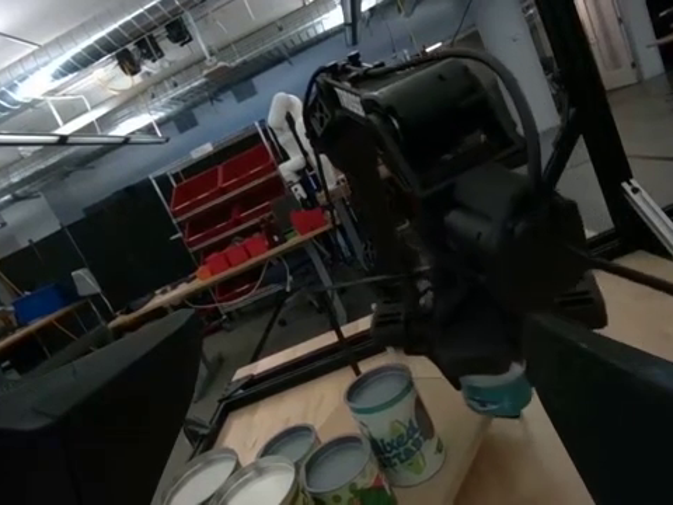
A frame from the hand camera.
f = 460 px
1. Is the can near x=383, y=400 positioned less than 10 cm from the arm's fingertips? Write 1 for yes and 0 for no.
0
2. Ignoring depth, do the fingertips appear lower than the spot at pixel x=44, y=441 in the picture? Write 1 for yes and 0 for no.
0
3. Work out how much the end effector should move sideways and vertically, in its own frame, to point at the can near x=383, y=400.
right: 3.1 cm / down: 18.5 cm
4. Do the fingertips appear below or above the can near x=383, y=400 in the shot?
above
